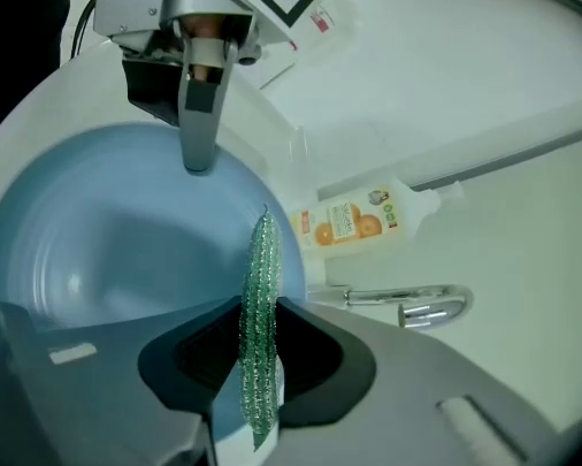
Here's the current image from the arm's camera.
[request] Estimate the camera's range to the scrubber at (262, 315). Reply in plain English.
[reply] Its depth is about 92 millimeters.
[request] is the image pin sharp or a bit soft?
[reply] It's a bit soft, with fine details like the small label text blurred.
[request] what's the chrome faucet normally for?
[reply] Dispensing water
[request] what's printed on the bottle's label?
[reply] The label shows orange fruit along with some small text and a green mark.
